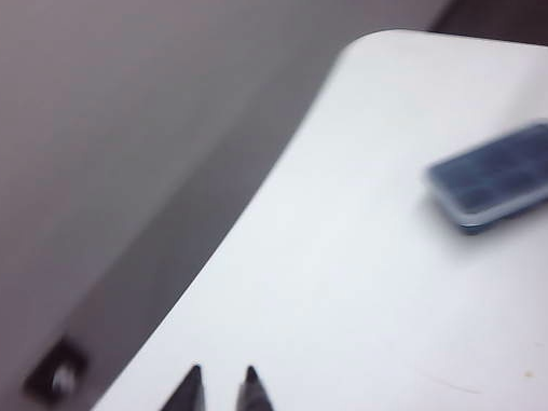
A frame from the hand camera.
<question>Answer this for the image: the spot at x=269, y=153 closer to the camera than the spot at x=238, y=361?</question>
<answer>no</answer>
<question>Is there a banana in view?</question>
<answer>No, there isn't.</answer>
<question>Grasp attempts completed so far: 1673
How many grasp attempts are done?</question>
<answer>1673 grasp attempts</answer>
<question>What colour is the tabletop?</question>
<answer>The tabletop is white.</answer>
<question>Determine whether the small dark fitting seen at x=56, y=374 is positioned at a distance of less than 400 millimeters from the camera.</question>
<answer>no</answer>
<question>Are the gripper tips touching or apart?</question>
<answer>The gripper tips are apart.</answer>
